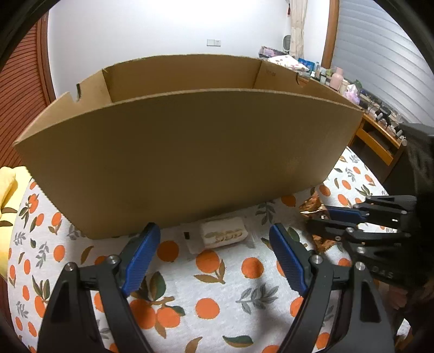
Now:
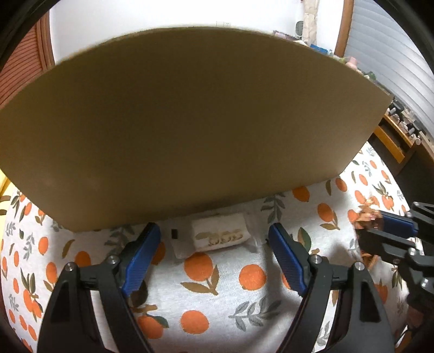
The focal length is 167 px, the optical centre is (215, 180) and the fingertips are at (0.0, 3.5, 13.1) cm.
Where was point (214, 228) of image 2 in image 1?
[220, 228]
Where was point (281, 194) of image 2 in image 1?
[271, 201]
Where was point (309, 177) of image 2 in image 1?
[295, 185]
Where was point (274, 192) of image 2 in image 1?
[266, 199]
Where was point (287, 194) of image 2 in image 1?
[277, 201]
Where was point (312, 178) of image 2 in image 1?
[298, 186]
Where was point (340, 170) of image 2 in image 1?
[323, 178]
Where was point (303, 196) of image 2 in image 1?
[291, 202]
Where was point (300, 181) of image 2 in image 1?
[288, 189]
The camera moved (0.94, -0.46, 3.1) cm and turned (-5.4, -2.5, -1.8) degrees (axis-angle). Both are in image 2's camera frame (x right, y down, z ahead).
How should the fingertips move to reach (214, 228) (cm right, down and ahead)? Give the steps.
In image 1: (220, 228)
Lens distortion: small
With the camera's turn undone = (220, 228) rotated by (5.4, 2.5, 1.8) degrees = (226, 212)
Shift in y = 212 - 228 = -16 px
Pixels from centre = 212 - 180 = 32 px
Depth = (focal length * move down - pixels from centre * move ahead) / shift = (167 * (-0.46) - 32 * 3.1) / (-16) = (-76.82 - 99.2) / (-16) = -176.02 / (-16) = 11.0 cm
Right of the camera = (x - centre x) * depth / focal length = (214 - 215) * 11.0 / 167 = -0.1 cm
Down from the camera = (y - centre y) * depth / focal length = (228 - 180) * 11.0 / 167 = 3.2 cm
From the fingertips = (right, down, depth) - fingertips = (-0.1, 3.2, 11.0) - (0.0, 3.5, 13.1) = (-0.1, -0.3, -2.1) cm
Between the fingers? yes
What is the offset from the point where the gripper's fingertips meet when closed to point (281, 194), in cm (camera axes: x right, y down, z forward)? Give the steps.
In image 1: (271, 201)
Lens distortion: small
With the camera's turn undone = (271, 201) rotated by (5.4, 2.5, 1.8) degrees = (278, 187)
Shift in y = 187 - 194 = -7 px, too small to triangulate
Depth by eye ≈ 14.6 cm
Right of the camera ≈ 6.1 cm
Down from the camera ≈ 1.3 cm
From the fingertips = (right, down, depth) - fingertips = (6.1, 1.3, 14.6) - (0.0, 3.5, 13.1) = (6.1, -2.2, 1.5) cm
Between the fingers? no
